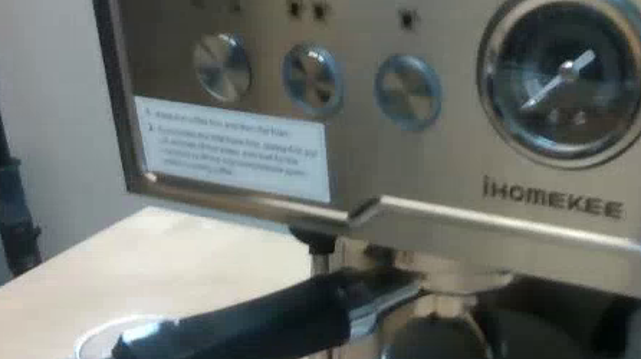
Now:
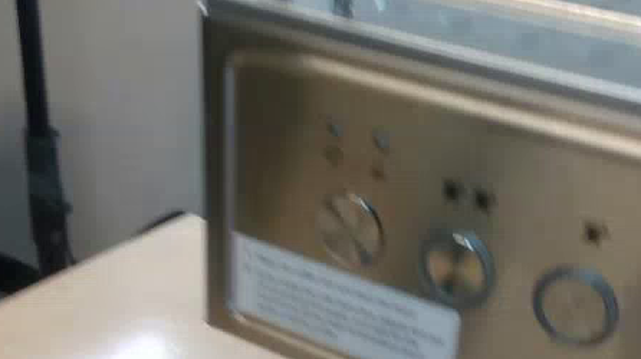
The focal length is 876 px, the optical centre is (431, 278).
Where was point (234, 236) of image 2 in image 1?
[135, 100]
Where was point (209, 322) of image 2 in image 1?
[128, 191]
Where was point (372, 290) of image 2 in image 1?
[250, 120]
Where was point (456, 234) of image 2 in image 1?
[306, 49]
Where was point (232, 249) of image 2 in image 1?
[135, 113]
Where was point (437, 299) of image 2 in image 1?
[304, 114]
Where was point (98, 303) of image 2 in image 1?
[68, 289]
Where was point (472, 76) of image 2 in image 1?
out of view
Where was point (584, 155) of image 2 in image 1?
out of view
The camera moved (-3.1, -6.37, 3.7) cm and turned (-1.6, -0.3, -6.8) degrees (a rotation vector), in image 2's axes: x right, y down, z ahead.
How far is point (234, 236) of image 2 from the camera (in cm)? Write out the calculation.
Same point in image 1: (135, 100)
Lens distortion: small
With the camera's turn undone = (135, 100) rotated by (1.6, 0.3, 6.8) degrees = (163, 41)
Shift in y = 41 - 236 = -195 px
Pixels from centre = 41 - 278 = -237 px
Depth = (focal length * move down - pixels from centre * move ahead) / shift = (876 * (-6.37) - (-237) * 3.7) / (-195) = (-5580.12 - (-876.9)) / (-195) = -4703.22 / (-195) = 24.1 cm
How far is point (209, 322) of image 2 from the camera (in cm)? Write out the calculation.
Same point in image 1: (128, 191)
Lens distortion: small
With the camera's turn undone = (128, 191) rotated by (1.6, 0.3, 6.8) degrees = (146, 131)
Shift in y = 131 - 322 = -191 px
Pixels from centre = 131 - 278 = -147 px
Depth = (focal length * move down - pixels from centre * move ahead) / shift = (876 * (-6.37) - (-147) * 3.7) / (-191) = (-5580.12 - (-543.9)) / (-191) = -5036.22 / (-191) = 26.4 cm
